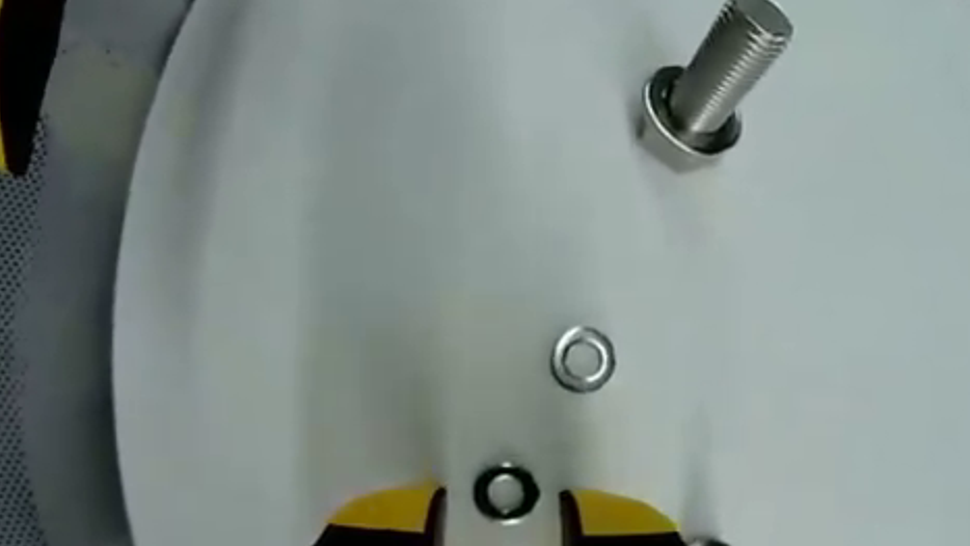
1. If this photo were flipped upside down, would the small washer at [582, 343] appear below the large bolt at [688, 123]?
no
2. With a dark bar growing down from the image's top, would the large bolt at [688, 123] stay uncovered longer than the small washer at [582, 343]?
no
